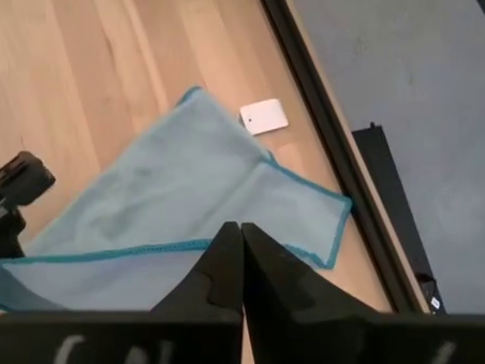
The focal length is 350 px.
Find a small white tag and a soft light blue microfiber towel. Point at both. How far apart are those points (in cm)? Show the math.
Small white tag: pixel (263, 117), depth ≈ 40.0 cm
Soft light blue microfiber towel: pixel (194, 178), depth ≈ 38.3 cm
Offset in the image plane ≈ 10.6 cm
Depth offset = 40.0 - 38.3 = 1.7 cm
Total distance = sqrt(offset in the image plane^2 + depth offset^2) = sqrt(10.6^2 + 1.7^2) = 10.7 cm
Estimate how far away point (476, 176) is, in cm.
127.1
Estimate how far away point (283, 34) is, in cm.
41.2
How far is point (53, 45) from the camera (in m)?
0.411
